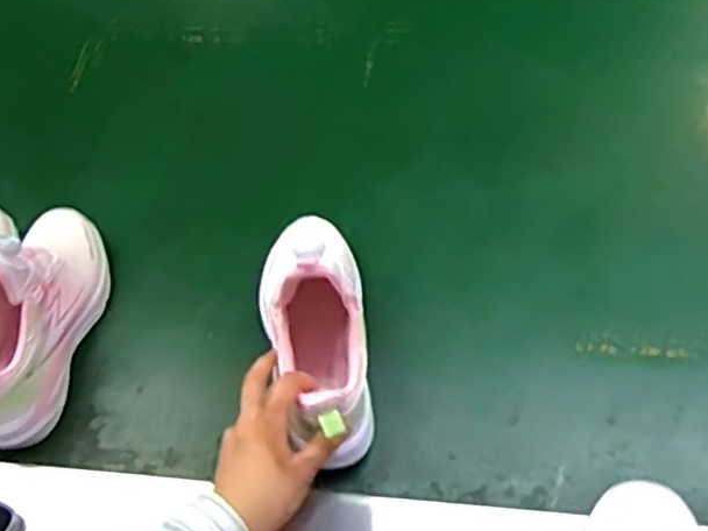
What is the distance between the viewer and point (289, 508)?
0.520 m

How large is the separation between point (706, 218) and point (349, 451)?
1.415ft

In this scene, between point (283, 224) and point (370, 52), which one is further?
point (370, 52)

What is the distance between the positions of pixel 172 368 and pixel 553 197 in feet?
1.441

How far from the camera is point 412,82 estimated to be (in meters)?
0.947

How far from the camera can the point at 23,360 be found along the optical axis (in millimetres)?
585

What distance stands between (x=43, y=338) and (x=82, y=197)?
1.157ft

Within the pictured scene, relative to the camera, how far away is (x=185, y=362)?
0.675 meters

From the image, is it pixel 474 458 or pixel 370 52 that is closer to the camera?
pixel 474 458

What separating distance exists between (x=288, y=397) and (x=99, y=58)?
1.999 ft

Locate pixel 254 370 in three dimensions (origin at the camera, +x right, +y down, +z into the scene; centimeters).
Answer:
(-8.0, 8.4, 57.7)

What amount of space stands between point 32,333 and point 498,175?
20.28 inches

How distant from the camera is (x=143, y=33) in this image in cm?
94.4

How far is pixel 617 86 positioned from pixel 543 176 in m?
0.256

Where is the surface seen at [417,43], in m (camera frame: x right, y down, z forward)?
(0.082, -0.291, 0.968)

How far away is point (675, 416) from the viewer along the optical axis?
0.640 m

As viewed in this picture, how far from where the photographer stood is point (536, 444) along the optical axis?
24.87 inches

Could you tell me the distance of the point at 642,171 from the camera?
82.6cm

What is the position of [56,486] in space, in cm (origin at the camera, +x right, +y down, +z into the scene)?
(-24.7, 18.3, 58.7)

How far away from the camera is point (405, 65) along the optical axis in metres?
0.952

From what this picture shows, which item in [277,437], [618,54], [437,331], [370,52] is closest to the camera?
[277,437]

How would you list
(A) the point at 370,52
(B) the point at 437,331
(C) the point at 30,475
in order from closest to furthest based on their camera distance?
1. (C) the point at 30,475
2. (B) the point at 437,331
3. (A) the point at 370,52

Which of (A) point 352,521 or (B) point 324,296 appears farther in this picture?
(B) point 324,296
